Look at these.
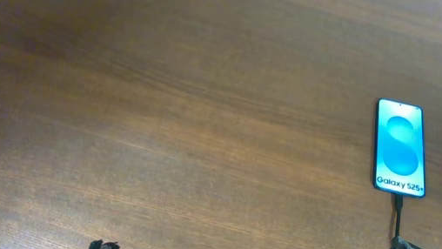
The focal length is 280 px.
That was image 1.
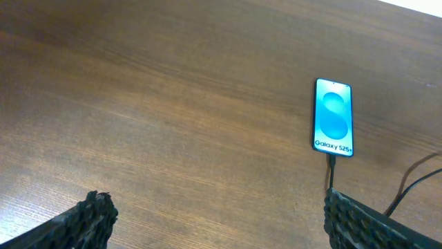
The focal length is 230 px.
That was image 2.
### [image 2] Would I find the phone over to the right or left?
Right.

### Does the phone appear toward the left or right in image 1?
Right.

